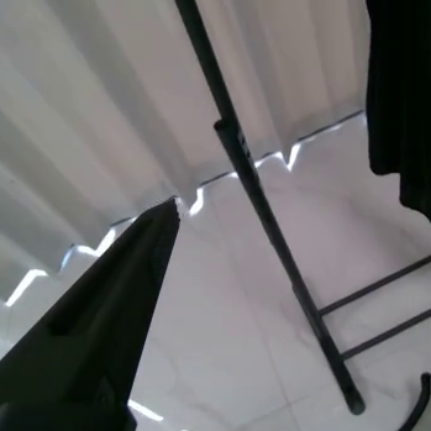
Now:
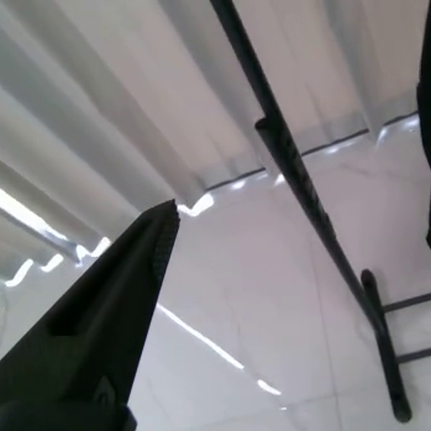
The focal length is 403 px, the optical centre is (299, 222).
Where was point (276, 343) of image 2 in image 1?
[217, 369]
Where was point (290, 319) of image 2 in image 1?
[228, 341]
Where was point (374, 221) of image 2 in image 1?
[295, 234]
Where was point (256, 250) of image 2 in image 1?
[178, 279]
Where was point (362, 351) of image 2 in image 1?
[307, 357]
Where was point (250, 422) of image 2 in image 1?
out of view
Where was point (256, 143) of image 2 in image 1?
[164, 171]
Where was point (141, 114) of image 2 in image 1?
[32, 146]
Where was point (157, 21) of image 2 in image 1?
[51, 45]
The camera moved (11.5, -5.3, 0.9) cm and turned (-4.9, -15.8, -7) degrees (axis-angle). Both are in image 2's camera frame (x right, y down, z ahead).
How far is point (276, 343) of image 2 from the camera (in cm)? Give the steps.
Match in image 1: (217, 369)
Lens distortion: small
With the camera's turn undone = (217, 369) rotated by (4.9, 15.8, 7) degrees = (315, 324)
Parallax in x = 315 - 276 = 39 px
Pixels from centre = 315 - 299 = 16 px
Depth = (focal length * move right - pixels from centre * move ahead) / parallax = (403 * 11.5 - 16 * 0.9) / 39 = (4634.5 - 14.4) / 39 = 4620.1 / 39 = 118.5 cm
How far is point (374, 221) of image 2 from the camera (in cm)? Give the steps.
Match in image 1: (295, 234)
Lens distortion: small
With the camera's turn undone = (295, 234) rotated by (4.9, 15.8, 7) degrees = (409, 206)
Parallax in x = 409 - 374 = 35 px
Pixels from centre = 409 - 299 = 110 px
Depth = (focal length * move right - pixels from centre * move ahead) / parallax = (403 * 11.5 - 110 * 0.9) / 35 = (4634.5 - 99) / 35 = 4535.5 / 35 = 129.6 cm
